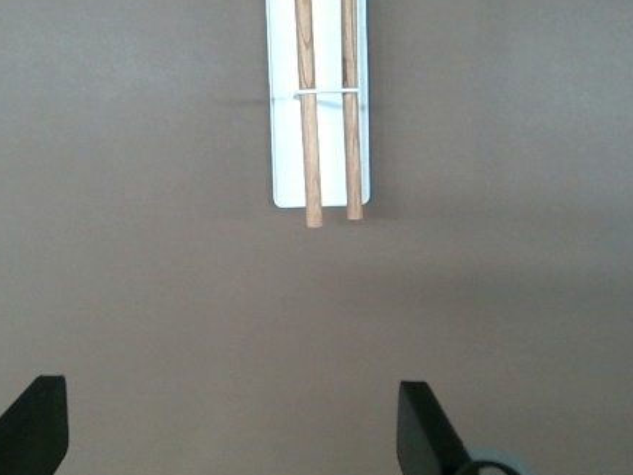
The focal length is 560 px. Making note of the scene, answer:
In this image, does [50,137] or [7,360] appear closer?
[50,137]

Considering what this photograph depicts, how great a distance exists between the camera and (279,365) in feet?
2.20

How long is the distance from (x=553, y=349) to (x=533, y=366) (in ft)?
0.10

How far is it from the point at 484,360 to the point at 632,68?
0.36 m

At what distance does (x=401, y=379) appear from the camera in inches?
26.70

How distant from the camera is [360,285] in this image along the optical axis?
654 millimetres

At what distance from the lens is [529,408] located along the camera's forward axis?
0.69m

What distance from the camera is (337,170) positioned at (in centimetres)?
60.0

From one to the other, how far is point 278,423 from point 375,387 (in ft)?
0.41

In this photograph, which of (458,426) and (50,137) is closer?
(50,137)

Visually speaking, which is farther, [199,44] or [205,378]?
[205,378]

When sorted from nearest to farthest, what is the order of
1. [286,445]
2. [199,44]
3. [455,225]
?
[199,44], [455,225], [286,445]

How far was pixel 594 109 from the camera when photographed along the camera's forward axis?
0.62m

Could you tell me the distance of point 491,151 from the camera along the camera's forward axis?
629mm

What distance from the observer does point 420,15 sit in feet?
1.96

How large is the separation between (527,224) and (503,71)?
17.0 centimetres

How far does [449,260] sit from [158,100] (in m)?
0.37

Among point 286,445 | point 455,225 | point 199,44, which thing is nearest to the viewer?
point 199,44

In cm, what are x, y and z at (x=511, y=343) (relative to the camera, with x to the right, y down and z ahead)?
(22.3, 12.1, 67.4)

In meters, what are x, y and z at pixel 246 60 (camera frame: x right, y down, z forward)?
(-0.077, -0.193, 0.598)

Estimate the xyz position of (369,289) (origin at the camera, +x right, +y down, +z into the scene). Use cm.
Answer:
(5.9, 5.9, 65.5)

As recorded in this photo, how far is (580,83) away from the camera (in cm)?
61.8

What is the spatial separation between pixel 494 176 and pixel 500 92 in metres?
0.09
